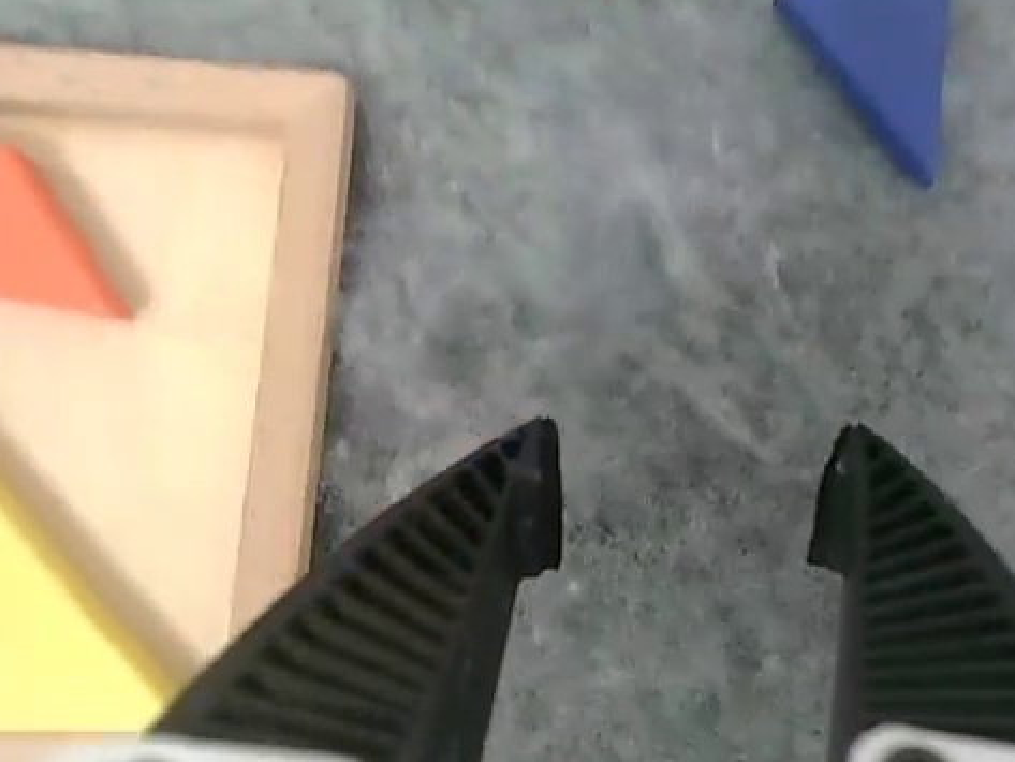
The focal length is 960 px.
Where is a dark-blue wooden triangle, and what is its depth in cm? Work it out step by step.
Location: (887, 9)
Edges: (789, 24), (949, 33)
Apparent size = √((949 − 789)² + (33 − 24)²) = 160 px
Actual size ≈ 3.2 cm
Depth = focal length × actual size / apparent size = 960 × 3.2 / 160 = 19.2 cm
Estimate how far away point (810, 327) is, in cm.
18.4
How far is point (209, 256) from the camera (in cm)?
17.1
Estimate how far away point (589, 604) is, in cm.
17.0
